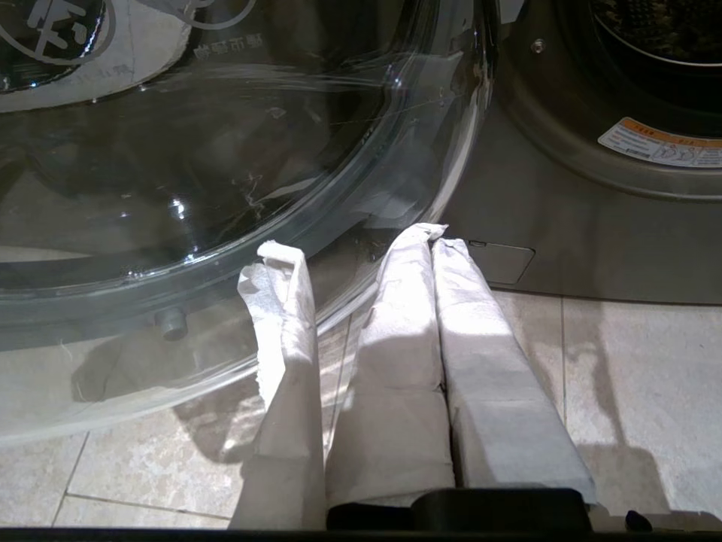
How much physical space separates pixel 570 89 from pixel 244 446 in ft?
1.974

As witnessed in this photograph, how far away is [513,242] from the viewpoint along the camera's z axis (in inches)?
25.62

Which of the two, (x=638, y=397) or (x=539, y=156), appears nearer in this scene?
(x=539, y=156)

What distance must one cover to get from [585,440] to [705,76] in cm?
48.3

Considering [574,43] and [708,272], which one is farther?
[708,272]

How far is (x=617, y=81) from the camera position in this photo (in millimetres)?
445

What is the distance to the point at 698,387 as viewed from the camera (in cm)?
70.9

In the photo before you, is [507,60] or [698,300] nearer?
[507,60]

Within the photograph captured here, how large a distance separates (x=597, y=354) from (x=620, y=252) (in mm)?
183

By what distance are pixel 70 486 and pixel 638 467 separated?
2.560 ft

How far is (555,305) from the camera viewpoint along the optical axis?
77.6 cm

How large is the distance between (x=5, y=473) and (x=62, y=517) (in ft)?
0.356

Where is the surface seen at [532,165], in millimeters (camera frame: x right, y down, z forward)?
(183, -112, 518)

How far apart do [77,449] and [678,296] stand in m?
0.917

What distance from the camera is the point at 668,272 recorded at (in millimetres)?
671

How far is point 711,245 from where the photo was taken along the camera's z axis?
1.987 feet

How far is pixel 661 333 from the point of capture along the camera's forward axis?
0.750 m

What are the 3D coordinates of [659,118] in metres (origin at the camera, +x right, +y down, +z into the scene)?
(0.300, -0.153, 0.479)

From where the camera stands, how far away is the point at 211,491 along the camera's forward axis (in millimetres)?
660

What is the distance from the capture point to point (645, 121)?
484 mm

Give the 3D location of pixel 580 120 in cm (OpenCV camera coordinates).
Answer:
(22.4, -15.5, 49.4)
